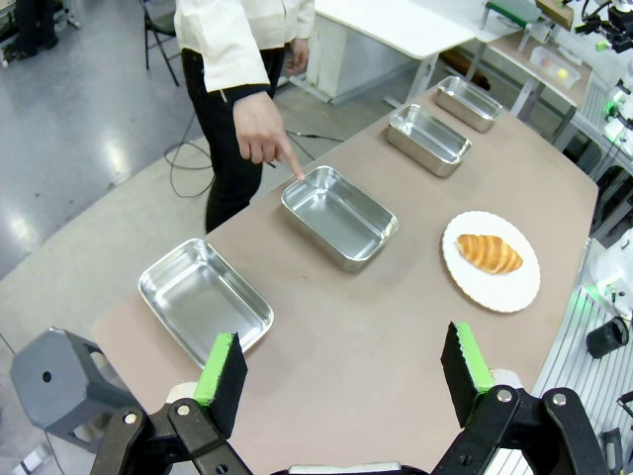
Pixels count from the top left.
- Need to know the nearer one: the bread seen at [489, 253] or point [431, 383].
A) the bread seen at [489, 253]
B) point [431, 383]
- B
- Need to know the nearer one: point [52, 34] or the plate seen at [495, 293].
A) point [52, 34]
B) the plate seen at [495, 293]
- B
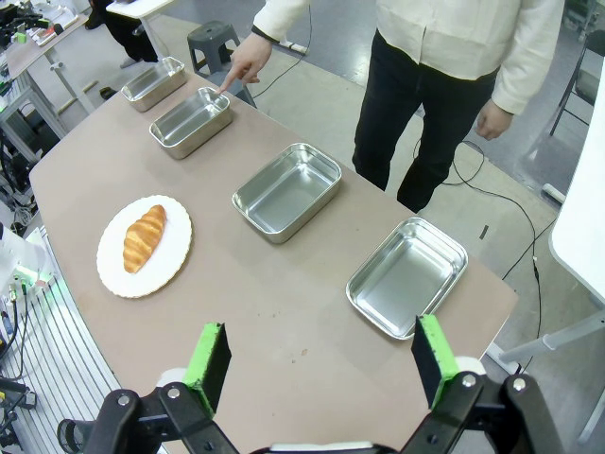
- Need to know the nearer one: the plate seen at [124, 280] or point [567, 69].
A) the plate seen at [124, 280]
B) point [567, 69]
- A
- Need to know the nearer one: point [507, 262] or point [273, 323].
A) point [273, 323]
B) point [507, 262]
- A
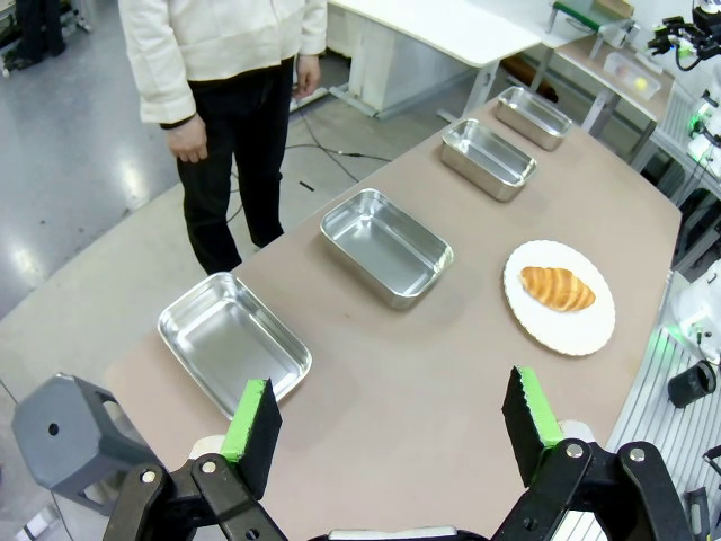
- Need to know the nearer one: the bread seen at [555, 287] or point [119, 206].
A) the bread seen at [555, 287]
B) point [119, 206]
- A
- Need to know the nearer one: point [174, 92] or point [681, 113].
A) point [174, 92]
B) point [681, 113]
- A
